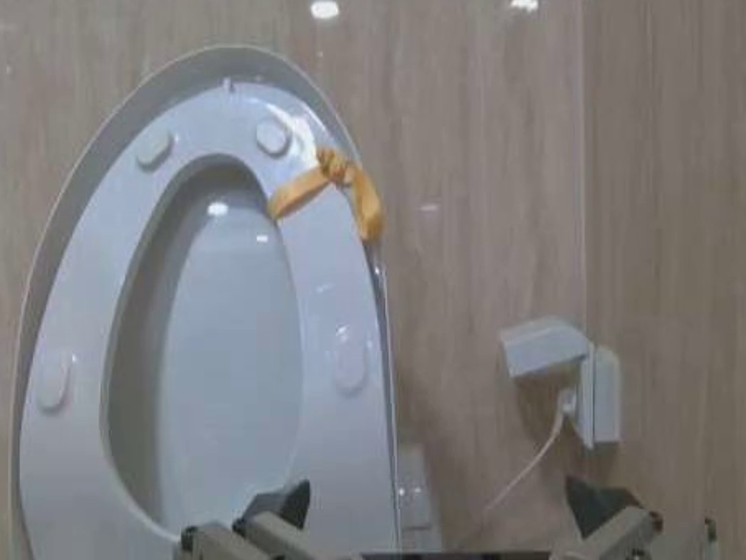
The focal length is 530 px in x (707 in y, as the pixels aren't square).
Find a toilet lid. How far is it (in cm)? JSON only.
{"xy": [205, 350], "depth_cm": 55.8}
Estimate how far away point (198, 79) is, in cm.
57.1
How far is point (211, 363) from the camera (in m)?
0.56
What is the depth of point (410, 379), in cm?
82.0
